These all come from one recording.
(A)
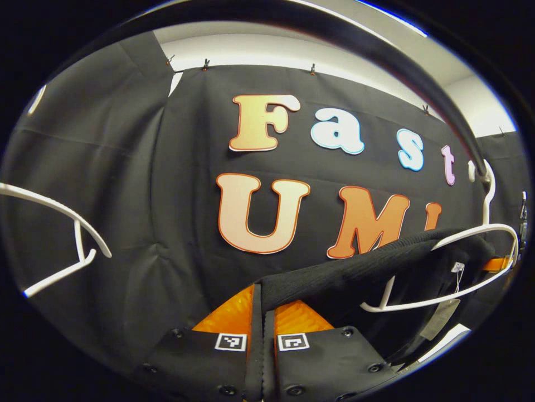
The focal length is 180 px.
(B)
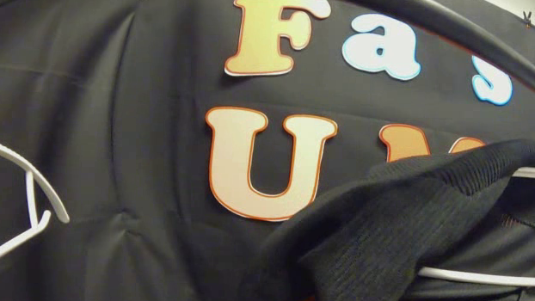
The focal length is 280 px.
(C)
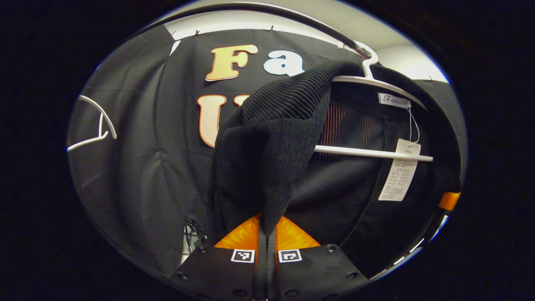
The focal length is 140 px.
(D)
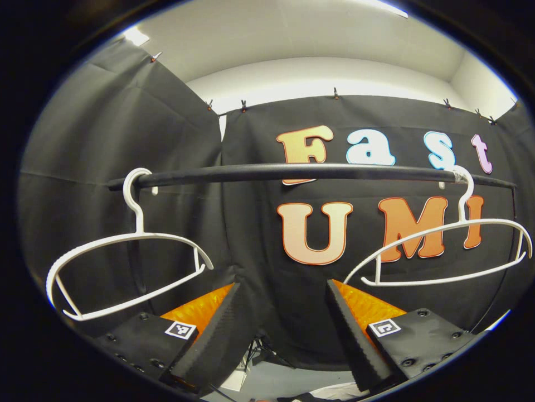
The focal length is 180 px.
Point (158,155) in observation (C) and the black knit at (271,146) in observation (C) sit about 31 in from each other.
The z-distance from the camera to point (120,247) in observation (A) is 18 in.
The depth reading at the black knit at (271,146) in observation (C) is 4 in.
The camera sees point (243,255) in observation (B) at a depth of 30 in.
